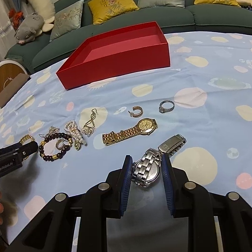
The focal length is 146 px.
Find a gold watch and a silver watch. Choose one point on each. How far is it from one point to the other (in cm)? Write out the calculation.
Gold watch: pixel (130, 132), depth ≈ 18.0 cm
Silver watch: pixel (147, 169), depth ≈ 12.2 cm
Difference in the image plane ≈ 3.5 cm
Depth difference = 18.0 - 12.2 = 5.8 cm
Straight-line distance = sqrt(difference in the image plane^2 + depth difference^2) = sqrt(3.5^2 + 5.8^2) = 6.8 cm
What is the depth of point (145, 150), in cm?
16.1
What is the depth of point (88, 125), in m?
0.205
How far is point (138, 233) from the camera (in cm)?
10.1
